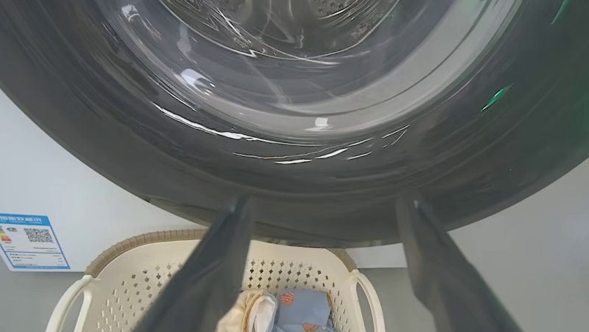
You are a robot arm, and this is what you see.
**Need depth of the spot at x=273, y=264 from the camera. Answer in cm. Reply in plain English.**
The distance between the lens and the spot at x=273, y=264 is 48.2 cm.

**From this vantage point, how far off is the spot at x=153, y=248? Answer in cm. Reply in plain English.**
The spot at x=153, y=248 has a depth from the camera of 43.4 cm.

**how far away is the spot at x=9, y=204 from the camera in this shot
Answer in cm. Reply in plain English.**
From the lens, the spot at x=9, y=204 is about 41.1 cm away.

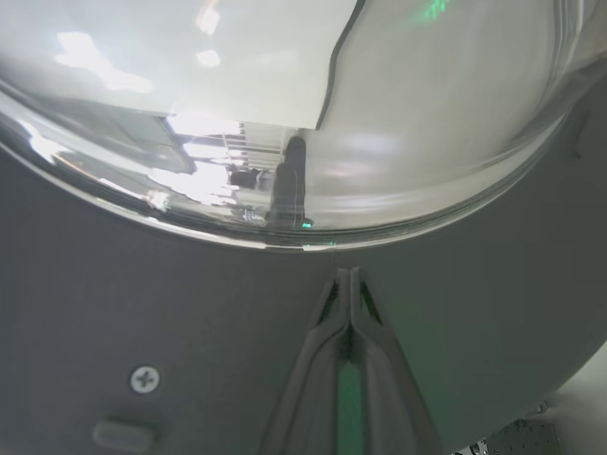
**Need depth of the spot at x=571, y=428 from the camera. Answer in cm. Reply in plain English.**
The distance between the lens and the spot at x=571, y=428 is 40.6 cm.

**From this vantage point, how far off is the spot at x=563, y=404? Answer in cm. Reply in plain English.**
The spot at x=563, y=404 has a depth from the camera of 43.2 cm.

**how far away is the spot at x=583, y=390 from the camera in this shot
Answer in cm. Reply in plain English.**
From the lens, the spot at x=583, y=390 is about 39.4 cm away.

